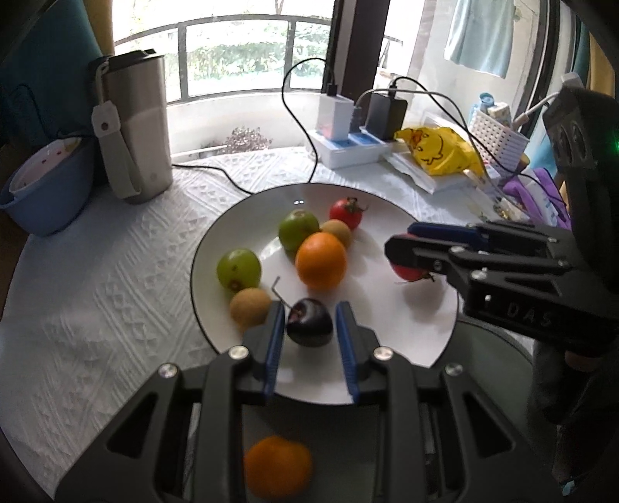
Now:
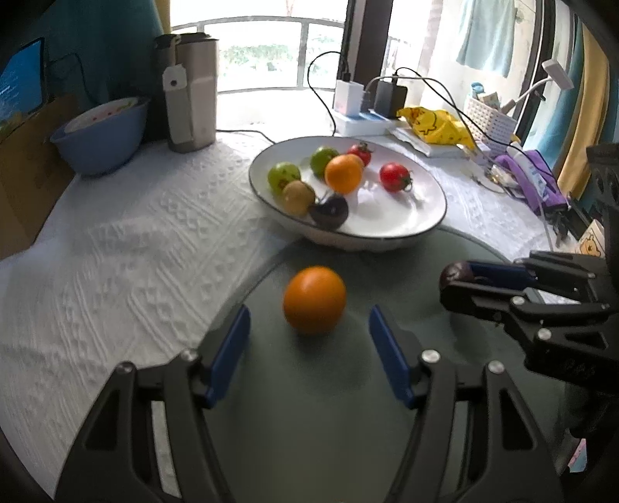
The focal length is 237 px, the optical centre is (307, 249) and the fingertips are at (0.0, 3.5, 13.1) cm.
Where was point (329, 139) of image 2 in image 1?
[306, 189]
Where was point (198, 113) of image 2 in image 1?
[143, 156]
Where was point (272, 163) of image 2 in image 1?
[223, 250]
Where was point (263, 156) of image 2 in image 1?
[216, 231]
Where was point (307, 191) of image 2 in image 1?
[266, 312]
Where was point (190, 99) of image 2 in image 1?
[129, 142]
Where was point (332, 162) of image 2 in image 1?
[304, 247]
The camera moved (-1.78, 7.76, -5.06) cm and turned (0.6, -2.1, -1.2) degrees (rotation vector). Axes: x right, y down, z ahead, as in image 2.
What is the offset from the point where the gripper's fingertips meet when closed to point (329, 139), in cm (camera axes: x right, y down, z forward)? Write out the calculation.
Match in image 1: (306, 189)
Lens distortion: too large to triangulate
Depth by eye ≈ 25.6 cm
Right of the camera ≈ 2.5 cm
Down from the camera ≈ -12.8 cm
From the fingertips = (right, down, depth) - fingertips = (2.5, -12.8, 25.6) - (0.0, 3.5, 13.1) = (2.5, -16.3, 12.5) cm
If I closed now, would that point be between the fingertips? no
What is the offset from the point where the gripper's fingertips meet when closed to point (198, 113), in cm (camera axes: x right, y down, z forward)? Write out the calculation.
Match in image 1: (143, 156)
Lens distortion: too large to triangulate
Depth by eye ≈ 23.8 cm
Right of the camera ≈ -13.7 cm
Down from the camera ≈ -17.0 cm
From the fingertips = (right, down, depth) - fingertips = (-13.7, -17.0, 23.8) - (0.0, 3.5, 13.1) = (-13.7, -20.5, 10.7) cm
If I closed now, would that point be between the fingertips? no
